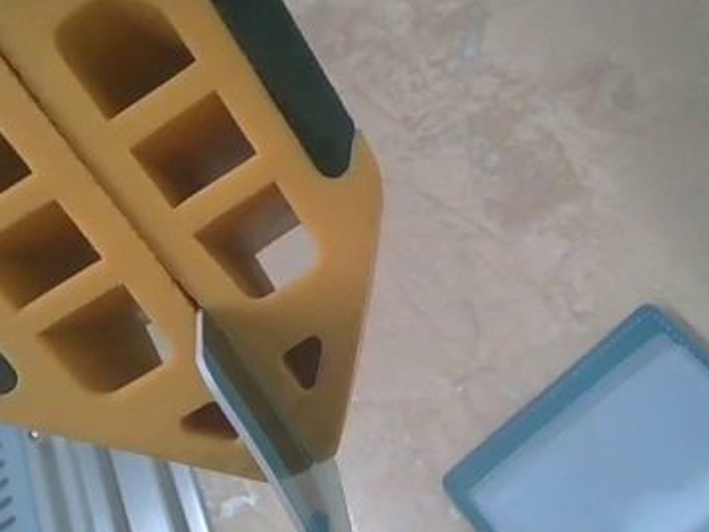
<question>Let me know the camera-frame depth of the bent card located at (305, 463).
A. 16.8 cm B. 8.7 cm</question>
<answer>B.</answer>
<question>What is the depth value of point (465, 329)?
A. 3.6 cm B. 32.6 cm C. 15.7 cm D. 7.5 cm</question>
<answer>B.</answer>
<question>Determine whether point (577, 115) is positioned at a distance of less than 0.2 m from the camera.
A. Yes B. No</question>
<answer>B.</answer>
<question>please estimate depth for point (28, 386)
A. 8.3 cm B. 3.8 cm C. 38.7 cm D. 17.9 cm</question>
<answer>A.</answer>
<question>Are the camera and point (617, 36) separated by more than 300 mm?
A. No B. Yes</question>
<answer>B.</answer>
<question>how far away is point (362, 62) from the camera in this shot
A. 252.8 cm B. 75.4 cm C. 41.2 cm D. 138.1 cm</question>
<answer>C.</answer>
